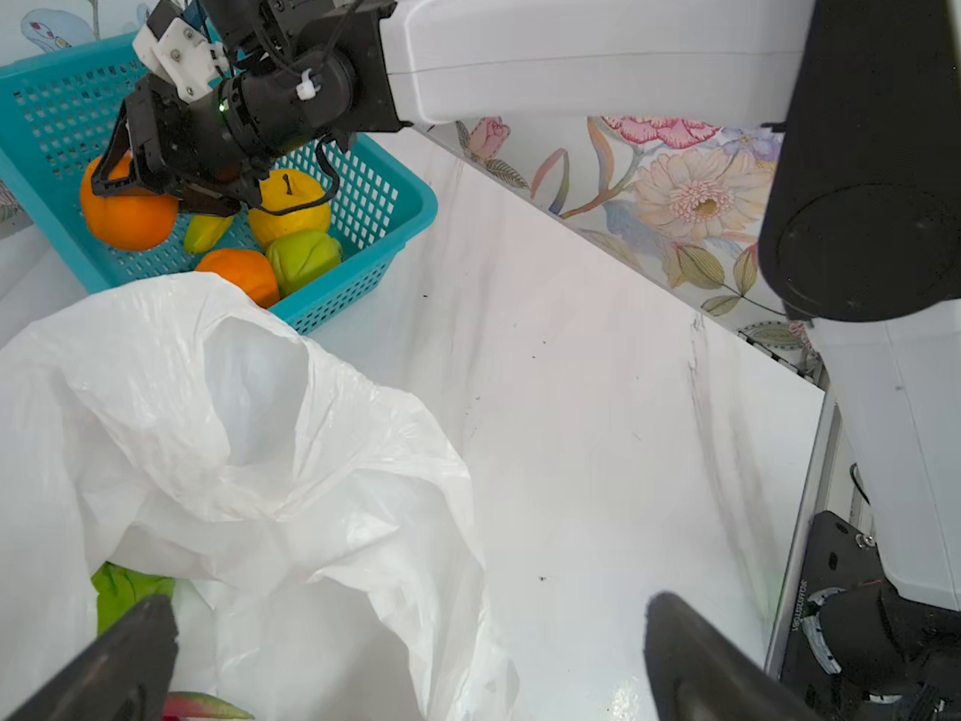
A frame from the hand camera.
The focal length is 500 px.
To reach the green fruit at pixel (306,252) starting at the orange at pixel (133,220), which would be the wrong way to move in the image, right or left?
Left.
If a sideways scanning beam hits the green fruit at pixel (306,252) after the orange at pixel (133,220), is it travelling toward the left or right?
Right.
